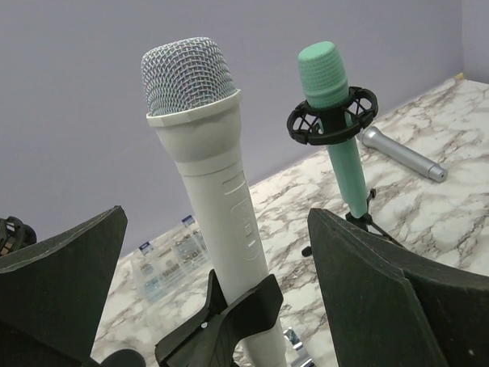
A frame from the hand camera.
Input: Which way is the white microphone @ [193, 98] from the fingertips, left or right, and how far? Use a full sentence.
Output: The side offset from the fingertips to the white microphone @ [193, 98] works out to 0.011 m left.
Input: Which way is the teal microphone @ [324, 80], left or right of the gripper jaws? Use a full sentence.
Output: The side of the gripper that the teal microphone @ [324, 80] is on is the right.
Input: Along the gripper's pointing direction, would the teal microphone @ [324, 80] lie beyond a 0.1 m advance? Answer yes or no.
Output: Yes
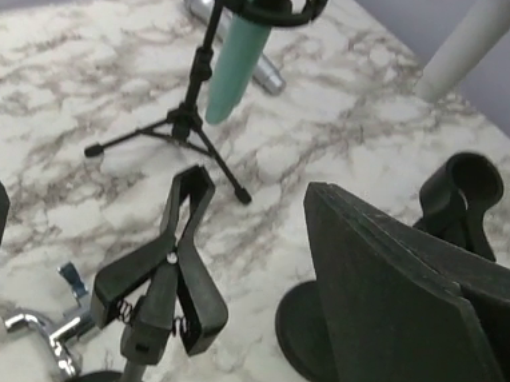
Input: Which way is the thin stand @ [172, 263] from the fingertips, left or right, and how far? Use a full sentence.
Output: The side offset from the fingertips to the thin stand @ [172, 263] works out to 0.003 m right.
